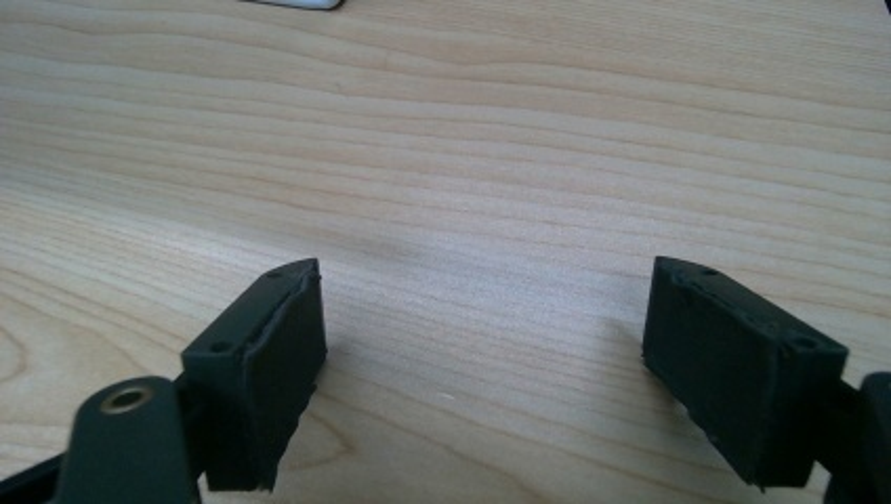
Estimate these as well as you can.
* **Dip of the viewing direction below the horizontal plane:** 60°
